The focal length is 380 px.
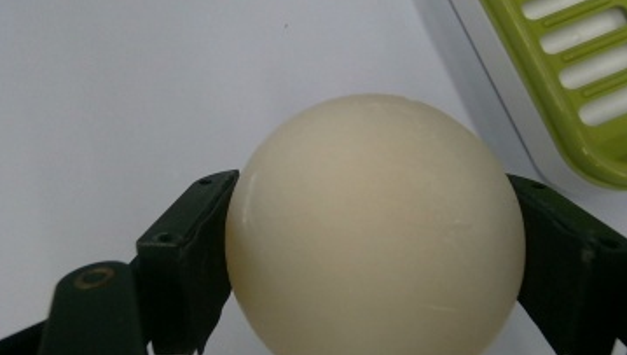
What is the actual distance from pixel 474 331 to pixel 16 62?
0.224 m

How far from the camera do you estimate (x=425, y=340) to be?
66mm

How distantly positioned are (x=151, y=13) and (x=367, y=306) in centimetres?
17.9

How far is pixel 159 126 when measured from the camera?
0.571ft

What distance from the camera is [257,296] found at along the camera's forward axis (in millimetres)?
73

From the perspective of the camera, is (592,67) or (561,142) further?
(592,67)

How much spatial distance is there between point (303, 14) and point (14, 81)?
0.462ft

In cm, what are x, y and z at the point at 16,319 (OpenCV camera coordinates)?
(-12.5, 5.9, 16.5)

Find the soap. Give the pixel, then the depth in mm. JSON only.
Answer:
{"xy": [376, 235], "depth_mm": 66}

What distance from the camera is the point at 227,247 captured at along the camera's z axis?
0.079m

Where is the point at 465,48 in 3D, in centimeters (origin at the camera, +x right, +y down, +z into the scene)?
(6.9, -5.9, 16.8)

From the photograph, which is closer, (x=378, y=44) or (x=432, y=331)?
(x=432, y=331)

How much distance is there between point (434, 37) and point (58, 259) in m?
0.193

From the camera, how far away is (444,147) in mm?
70

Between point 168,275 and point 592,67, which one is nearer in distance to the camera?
point 168,275

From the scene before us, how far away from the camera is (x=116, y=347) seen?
5.2 centimetres

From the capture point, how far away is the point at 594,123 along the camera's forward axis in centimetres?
15.0

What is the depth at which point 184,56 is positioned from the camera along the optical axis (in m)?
0.179
